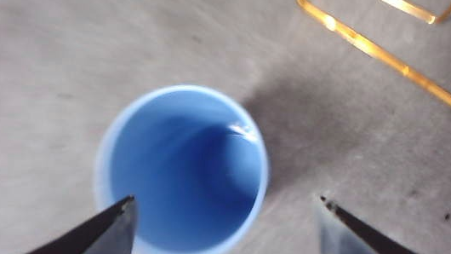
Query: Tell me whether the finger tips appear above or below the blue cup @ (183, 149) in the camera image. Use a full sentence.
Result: In the camera image, the finger tips are below the blue cup @ (183, 149).
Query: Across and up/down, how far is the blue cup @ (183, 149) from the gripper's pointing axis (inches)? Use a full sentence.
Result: Aligning the claw with the blue cup @ (183, 149) in the gripper's own frame takes 1.3 in to the left and 1.3 in down.
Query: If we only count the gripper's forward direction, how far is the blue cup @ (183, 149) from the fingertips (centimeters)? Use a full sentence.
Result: The remaining forward travel before the fingers are even with the blue cup @ (183, 149) is 13.3 cm.
